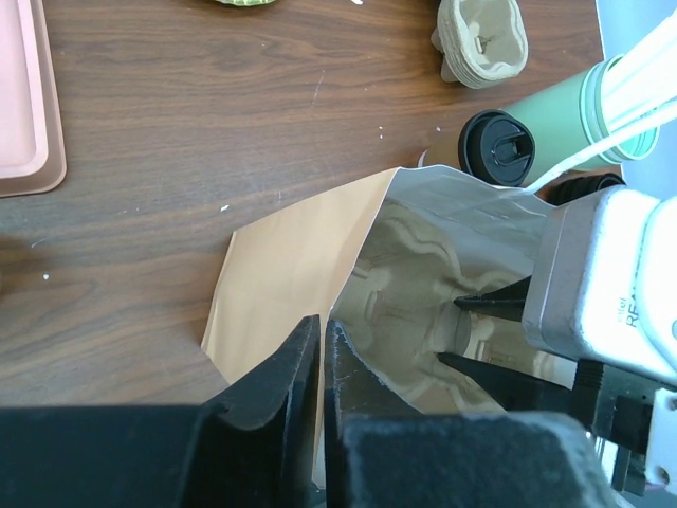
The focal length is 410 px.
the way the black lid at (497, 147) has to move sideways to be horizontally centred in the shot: left.
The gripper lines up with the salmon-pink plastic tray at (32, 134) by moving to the left.
